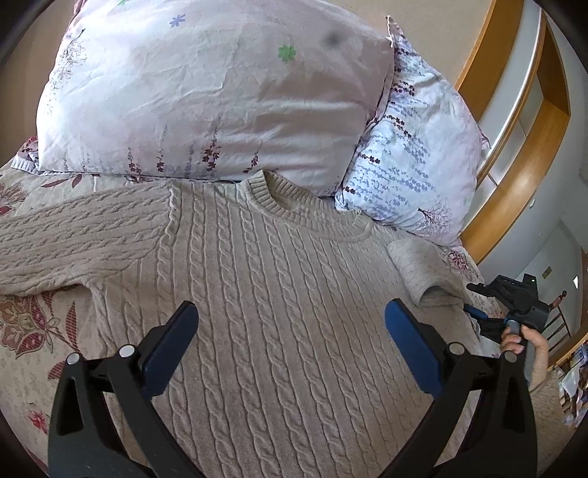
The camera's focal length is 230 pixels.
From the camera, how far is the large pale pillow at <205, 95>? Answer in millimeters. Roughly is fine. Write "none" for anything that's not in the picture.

approximately 189 millimeters

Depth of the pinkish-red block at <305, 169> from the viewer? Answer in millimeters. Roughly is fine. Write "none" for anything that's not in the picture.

none

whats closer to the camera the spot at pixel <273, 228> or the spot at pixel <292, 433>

the spot at pixel <292, 433>

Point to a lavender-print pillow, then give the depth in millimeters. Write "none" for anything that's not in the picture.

<411, 154>, 346 millimeters

